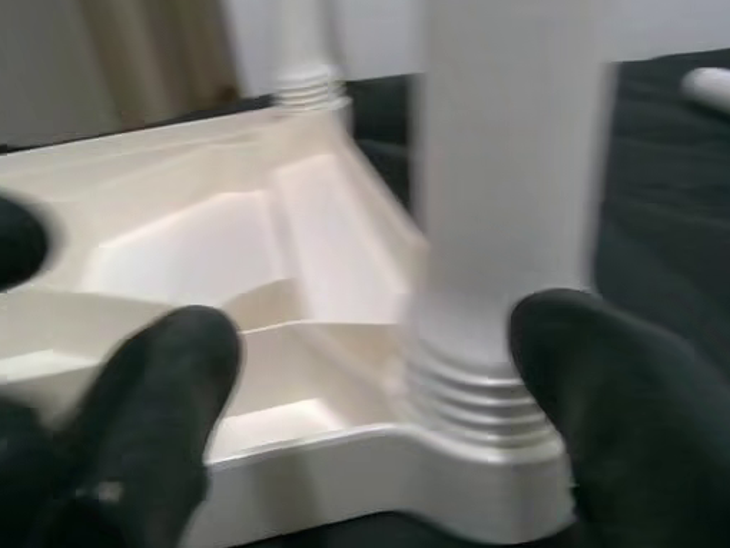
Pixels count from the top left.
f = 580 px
Please determine whether the spot at pixel (218,331) is closer to the camera than the spot at pixel (354,451). True or false?

True.

How much further from the camera does the spot at pixel (392,512) appear to be than the spot at pixel (508,344), in centimeters?

5.3 cm.

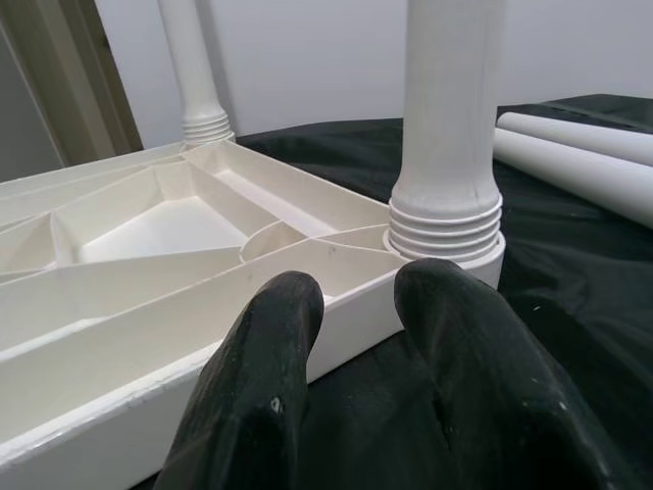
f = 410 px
Please determine whether the spot at pixel (475,38) is closer to the camera than the spot at pixel (479,165). True or false?

True.

How much further from the camera does the spot at pixel (194,137) appear to be than the spot at pixel (196,257), in centimeters?

25.4 cm.

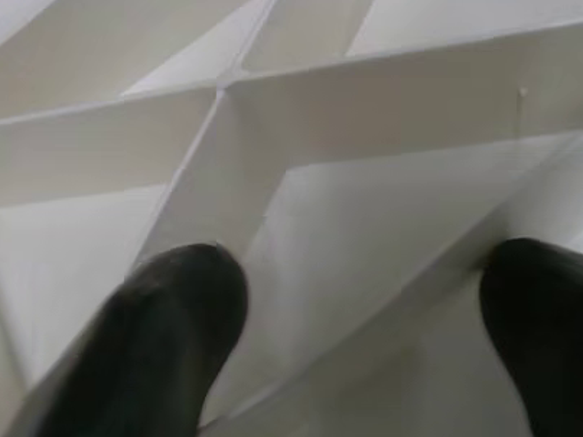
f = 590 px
Please determine whether the spot at pixel (537,31) is closer to the camera than the spot at pixel (452,133). True or false?

True.

How much further from the camera does the spot at pixel (334,280) appear to be than the spot at pixel (504,343), in centimeters?

3.4 cm.

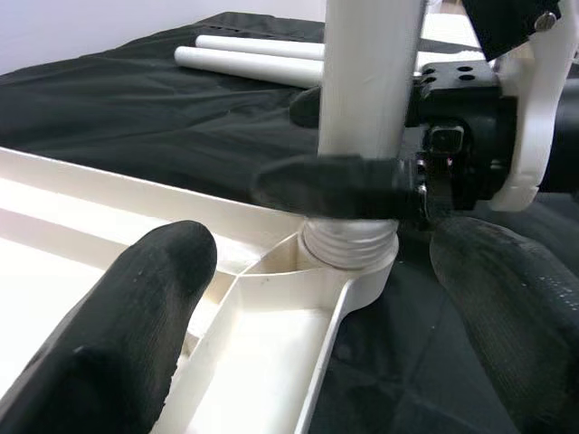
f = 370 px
Please determine whether the spot at pixel (488,287) is closer to the camera than the spot at pixel (287,179). True or false?

True.

